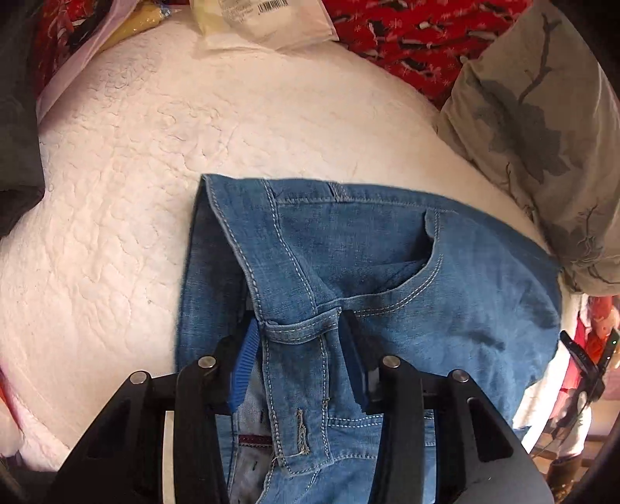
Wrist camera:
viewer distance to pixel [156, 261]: 13.5 centimeters
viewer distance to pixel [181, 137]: 15.2 centimeters
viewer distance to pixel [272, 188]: 14.0 centimeters
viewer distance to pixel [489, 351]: 13.7 centimeters
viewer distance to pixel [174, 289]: 13.5 centimeters
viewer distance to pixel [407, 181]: 18.6 centimeters
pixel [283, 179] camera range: 14.7 centimeters
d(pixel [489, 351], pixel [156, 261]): 25.9 centimeters
